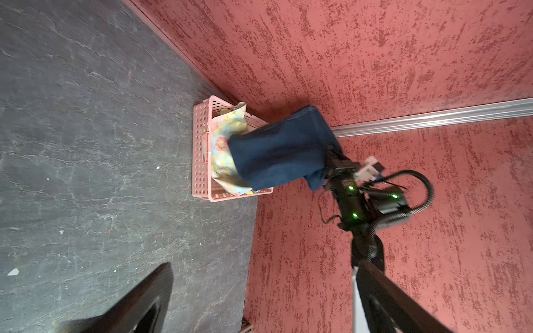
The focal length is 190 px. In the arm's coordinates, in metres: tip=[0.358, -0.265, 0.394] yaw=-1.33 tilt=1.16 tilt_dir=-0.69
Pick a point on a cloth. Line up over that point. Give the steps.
Cloth: pixel (280, 153)
Spot straight below the gripper: (38, 217)
Error right in the picture ~ 0.309 m
Error up in the picture ~ 0.114 m
Picture right, in the arm's axes = (cos(yaw), sin(yaw)) = (cos(-1.33), sin(-1.33)) = (0.238, -0.971)
Picture up, in the arm's axes = (-sin(yaw), cos(yaw)) = (0.971, 0.238)
Move = error right * picture right + error up * picture up = 0.309 * (0.238, -0.971) + 0.114 * (0.971, 0.238) = (0.184, -0.273) m
New position = tip + move = (0.358, -0.265) + (0.184, -0.273) = (0.542, -0.538) m
Distance to move = sqrt(0.184**2 + (-0.273)**2) = 0.329 m
Lined up before moving (within 0.02 m)? 0.329 >= 0.02, so no
